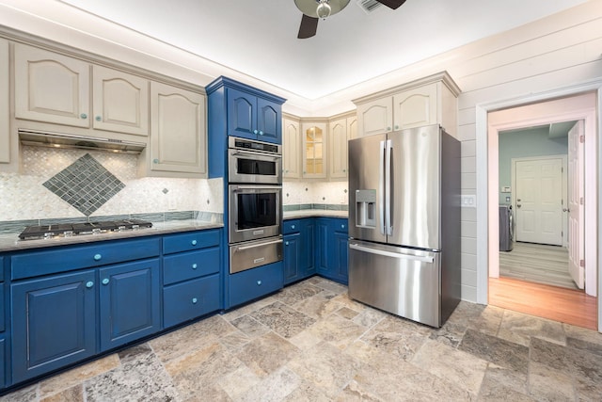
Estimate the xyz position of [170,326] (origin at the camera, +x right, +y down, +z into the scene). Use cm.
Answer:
(-117, 112, 228)

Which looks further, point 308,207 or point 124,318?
point 308,207

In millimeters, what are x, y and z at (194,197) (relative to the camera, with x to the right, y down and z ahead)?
(-1292, -46, 3066)

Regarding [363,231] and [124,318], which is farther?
[363,231]

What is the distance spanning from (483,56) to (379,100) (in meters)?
1.19

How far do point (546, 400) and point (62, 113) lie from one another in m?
3.85

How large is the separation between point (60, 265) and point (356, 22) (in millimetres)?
3168

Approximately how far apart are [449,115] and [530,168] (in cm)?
514

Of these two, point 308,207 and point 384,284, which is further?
point 308,207

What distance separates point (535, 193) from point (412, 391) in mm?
6640

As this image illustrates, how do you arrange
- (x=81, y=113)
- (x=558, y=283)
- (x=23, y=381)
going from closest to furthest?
(x=23, y=381)
(x=81, y=113)
(x=558, y=283)

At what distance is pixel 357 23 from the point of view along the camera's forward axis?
8.09 feet

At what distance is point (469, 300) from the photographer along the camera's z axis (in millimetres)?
2885

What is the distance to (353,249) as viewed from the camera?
2895 millimetres

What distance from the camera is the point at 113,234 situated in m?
1.94

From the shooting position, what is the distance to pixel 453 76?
295 cm

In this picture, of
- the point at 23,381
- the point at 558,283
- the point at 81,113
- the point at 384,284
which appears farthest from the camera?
the point at 558,283

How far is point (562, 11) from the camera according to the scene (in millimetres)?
2320

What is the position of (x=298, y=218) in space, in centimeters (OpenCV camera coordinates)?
(-3, 24, 347)

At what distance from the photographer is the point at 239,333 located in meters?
2.28

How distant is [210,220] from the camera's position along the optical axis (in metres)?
2.81

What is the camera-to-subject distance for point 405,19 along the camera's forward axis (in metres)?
2.41

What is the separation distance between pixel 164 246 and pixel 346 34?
2.75 meters
